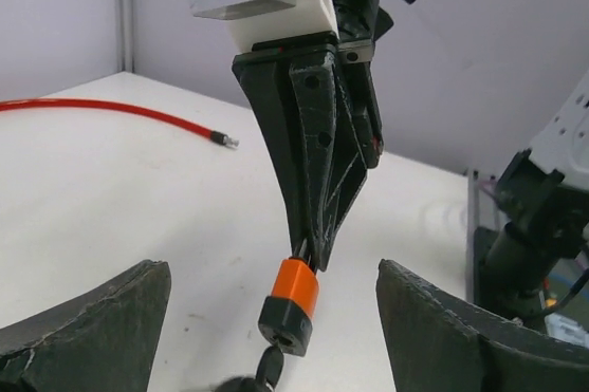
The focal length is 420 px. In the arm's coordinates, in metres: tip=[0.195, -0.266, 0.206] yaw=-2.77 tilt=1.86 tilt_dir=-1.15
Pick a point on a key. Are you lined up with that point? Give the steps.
Key: at (268, 369)
Spot straight below the gripper: below the picture
Gap right in the picture ≈ 0.010 m
Gap up in the picture ≈ 0.023 m
Picture right, in the arm's axes = (cos(yaw), sin(yaw)) = (cos(-2.77), sin(-2.77)) = (-0.932, -0.363)
Picture up, in the arm's axes = (-sin(yaw), cos(yaw)) = (0.363, -0.932)
Move = gap right * picture right + gap up * picture up = 0.010 * (-0.932, -0.363) + 0.023 * (0.363, -0.932) = (-0.001, -0.025) m
Goal = tip + move = (0.195, -0.266) + (-0.001, -0.025) = (0.194, -0.291) m
Length of the move = sqrt((-0.001)^2 + (-0.025)^2) = 0.025 m
Lined up (within 0.02 m)? 0.025 >= 0.02, so no
